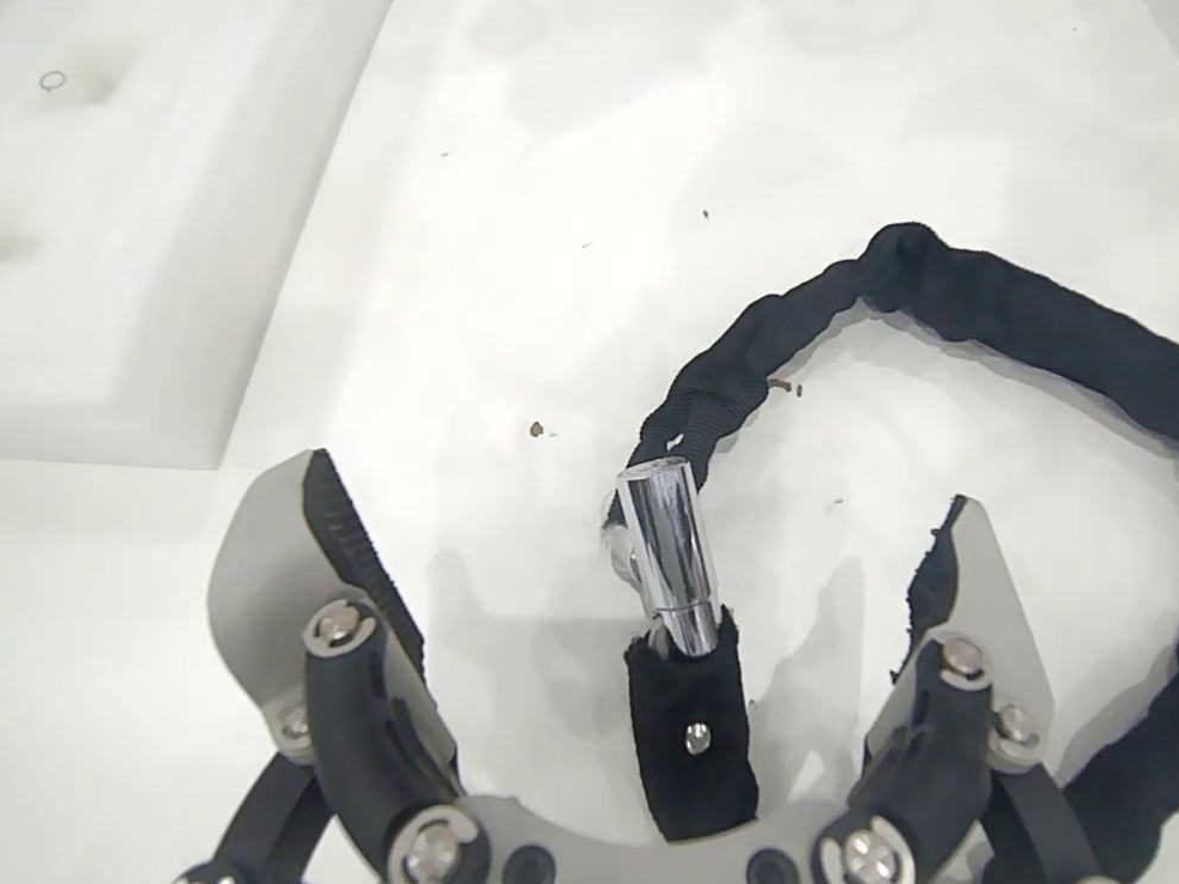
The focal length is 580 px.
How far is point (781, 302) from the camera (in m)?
0.181
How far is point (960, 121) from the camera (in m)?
0.230
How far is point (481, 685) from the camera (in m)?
0.161
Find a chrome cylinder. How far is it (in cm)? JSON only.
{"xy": [658, 495], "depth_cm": 13.7}
